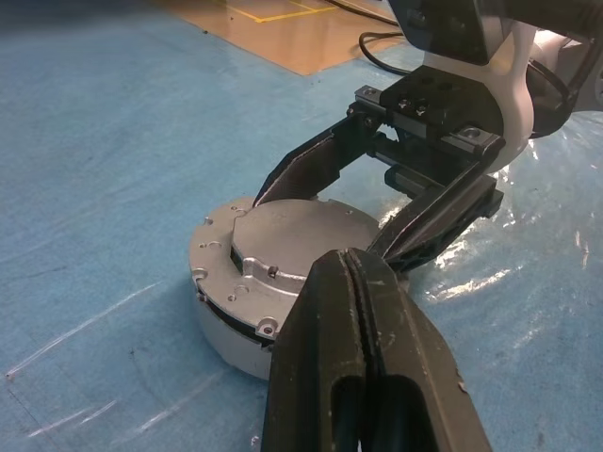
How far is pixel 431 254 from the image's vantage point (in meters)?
0.135

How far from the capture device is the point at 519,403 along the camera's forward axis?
6.82 inches

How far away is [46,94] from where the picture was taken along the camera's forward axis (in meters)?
0.298

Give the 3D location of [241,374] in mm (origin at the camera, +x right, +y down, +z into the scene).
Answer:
(-25, 62, 157)

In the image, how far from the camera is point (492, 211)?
0.508 ft

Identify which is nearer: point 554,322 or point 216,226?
point 216,226

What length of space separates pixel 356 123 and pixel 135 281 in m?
0.134

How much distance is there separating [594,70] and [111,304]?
0.259 metres

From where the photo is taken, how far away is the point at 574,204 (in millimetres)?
317

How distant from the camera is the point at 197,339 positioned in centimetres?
16.7

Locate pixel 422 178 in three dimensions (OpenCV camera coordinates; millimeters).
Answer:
(57, -24, 173)

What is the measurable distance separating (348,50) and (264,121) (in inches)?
9.64

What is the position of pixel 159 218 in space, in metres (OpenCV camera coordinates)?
(-0.082, -0.006, 0.217)

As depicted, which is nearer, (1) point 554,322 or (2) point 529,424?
(2) point 529,424

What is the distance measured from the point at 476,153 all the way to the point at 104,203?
0.655 feet

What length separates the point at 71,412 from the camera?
0.452 feet

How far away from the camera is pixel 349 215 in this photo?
16.3cm

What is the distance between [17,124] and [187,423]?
0.825ft

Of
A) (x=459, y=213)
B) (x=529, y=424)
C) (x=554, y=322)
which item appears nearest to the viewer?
(x=459, y=213)

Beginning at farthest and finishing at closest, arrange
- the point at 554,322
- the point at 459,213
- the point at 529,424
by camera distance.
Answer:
the point at 554,322
the point at 529,424
the point at 459,213

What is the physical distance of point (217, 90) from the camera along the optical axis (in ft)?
1.146

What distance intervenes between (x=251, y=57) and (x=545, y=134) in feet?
1.107

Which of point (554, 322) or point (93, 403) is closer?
point (93, 403)
